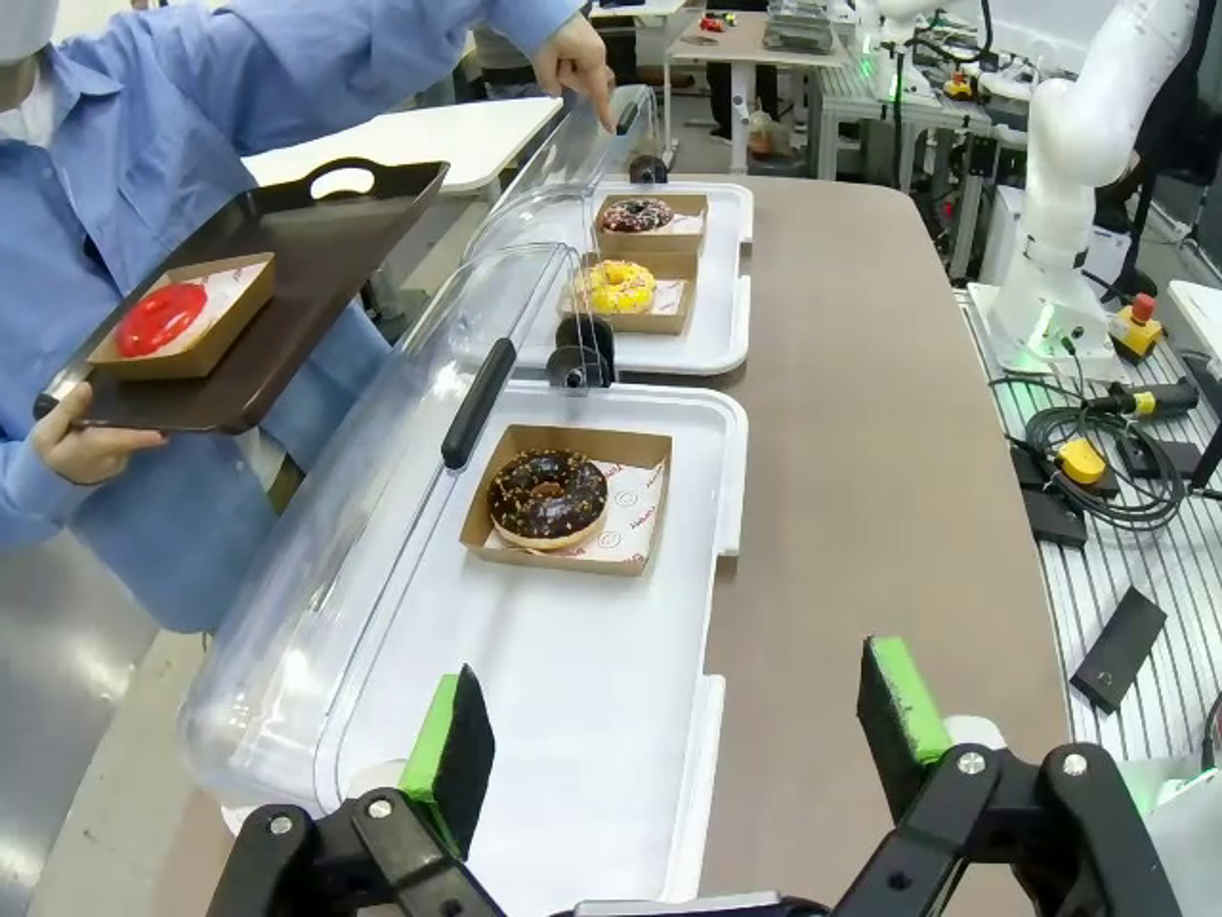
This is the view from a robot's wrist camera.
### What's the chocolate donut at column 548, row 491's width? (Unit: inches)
~3.8 inches

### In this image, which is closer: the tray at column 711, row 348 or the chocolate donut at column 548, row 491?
the chocolate donut

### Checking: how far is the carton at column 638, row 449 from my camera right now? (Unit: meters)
~0.583 meters

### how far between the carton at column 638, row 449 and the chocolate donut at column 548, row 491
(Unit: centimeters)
~8.9 centimeters

